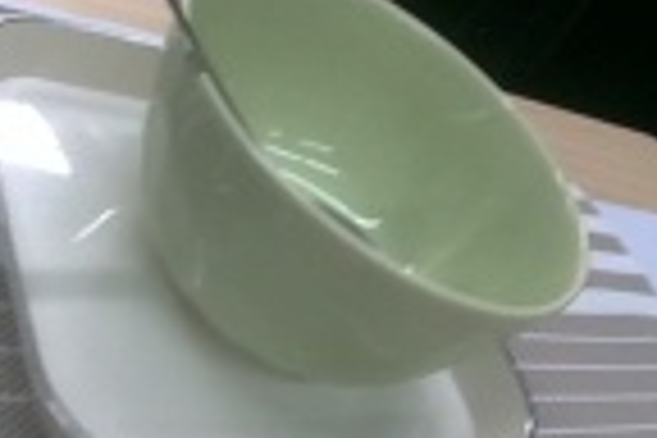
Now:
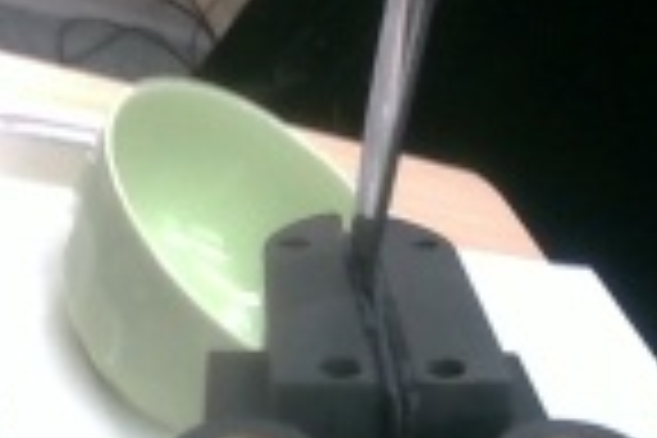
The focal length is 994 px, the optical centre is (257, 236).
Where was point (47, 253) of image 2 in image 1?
[129, 167]
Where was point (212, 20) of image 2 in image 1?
hidden
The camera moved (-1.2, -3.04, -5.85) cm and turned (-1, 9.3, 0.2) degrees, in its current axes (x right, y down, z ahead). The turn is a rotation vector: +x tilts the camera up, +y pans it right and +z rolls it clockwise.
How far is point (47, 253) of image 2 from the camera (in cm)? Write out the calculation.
In image 1: (129, 167)
Lens distortion: small
Without the rotation = (129, 167) rotated by (1, -9.3, -0.2) degrees = (-41, 148)
Shift in y = 148 - 253 = -105 px
Pixels from centre = 148 - 236 = -88 px
Depth = (focal length · move down - pixels from centre · move ahead) / shift = (994 · (-3.04) - (-88) · (-5.85)) / (-105) = (-3021.76 - 514.8) / (-105) = -3536.56 / (-105) = 33.7 cm
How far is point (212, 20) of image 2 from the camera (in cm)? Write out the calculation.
In image 1: hidden, so can't triangulate
Estimated depth ≈ 227.0 cm
